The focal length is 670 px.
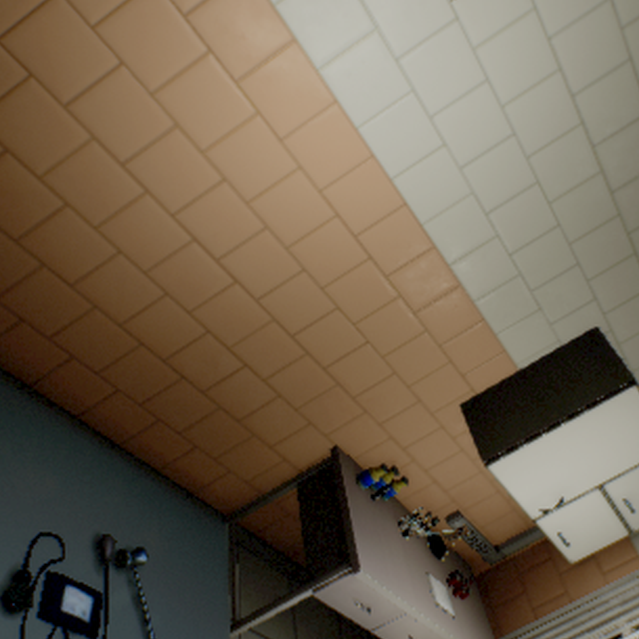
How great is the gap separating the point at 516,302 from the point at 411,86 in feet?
3.80

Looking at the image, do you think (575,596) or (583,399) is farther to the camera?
(575,596)

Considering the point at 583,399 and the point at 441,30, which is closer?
the point at 441,30

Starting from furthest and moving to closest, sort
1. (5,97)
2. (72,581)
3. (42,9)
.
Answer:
(5,97) > (42,9) > (72,581)

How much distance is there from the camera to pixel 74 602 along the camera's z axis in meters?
1.70

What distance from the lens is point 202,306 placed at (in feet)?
9.40

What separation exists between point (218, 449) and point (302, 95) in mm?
1794

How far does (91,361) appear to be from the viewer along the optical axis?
9.74 ft

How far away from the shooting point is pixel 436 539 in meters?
3.82

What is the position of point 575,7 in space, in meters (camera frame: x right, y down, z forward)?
(0.90, -1.09, 2.29)

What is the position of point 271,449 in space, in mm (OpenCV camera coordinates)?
(-225, 662, 3432)

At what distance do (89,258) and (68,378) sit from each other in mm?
616

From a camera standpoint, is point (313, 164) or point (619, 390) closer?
point (313, 164)

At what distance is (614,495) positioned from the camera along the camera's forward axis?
3370 millimetres

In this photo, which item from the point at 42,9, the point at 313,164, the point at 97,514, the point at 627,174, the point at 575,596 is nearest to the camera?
the point at 97,514

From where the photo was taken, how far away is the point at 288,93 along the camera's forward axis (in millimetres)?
2375

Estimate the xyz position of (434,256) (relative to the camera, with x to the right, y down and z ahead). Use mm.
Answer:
(507, -266, 2845)

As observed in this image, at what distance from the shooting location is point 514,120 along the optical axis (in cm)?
252

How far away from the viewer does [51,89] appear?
230cm

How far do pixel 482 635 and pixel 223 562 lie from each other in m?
2.18

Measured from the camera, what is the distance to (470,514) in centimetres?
400

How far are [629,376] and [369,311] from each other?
122cm

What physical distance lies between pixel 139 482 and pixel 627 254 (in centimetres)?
228
